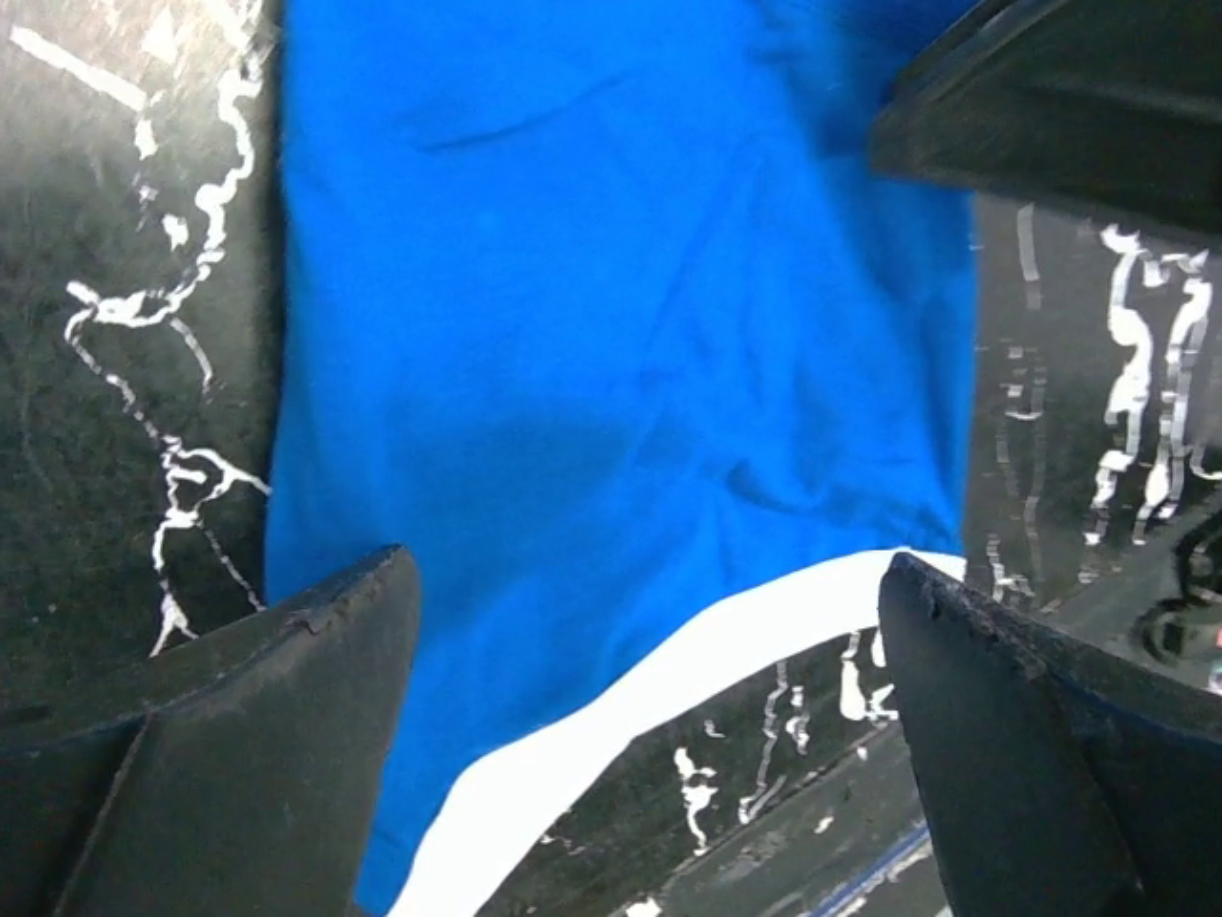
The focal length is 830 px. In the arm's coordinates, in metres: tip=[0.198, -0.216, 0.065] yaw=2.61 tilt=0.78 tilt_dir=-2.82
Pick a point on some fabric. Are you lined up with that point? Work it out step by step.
Fabric: at (625, 402)
Spot straight below the gripper: (551, 500)
Gap right in the image ≈ 0.018 m
Gap up in the image ≈ 0.020 m
Image right, in the arm's axes = (cos(yaw), sin(yaw)) = (cos(2.61), sin(2.61)) = (-0.862, 0.507)
Image up, in the arm's axes = (-sin(yaw), cos(yaw)) = (-0.507, -0.862)
Move = gap right * image right + gap up * image up = 0.018 * (-0.862, 0.507) + 0.020 * (-0.507, -0.862) = (-0.026, -0.008) m
New position = tip + move = (0.198, -0.216) + (-0.026, -0.008) = (0.172, -0.224) m
Distance to move = sqrt((-0.026)^2 + (-0.008)^2) = 0.027 m
Lined up (within 0.02 m)? 0.027 >= 0.02, so no
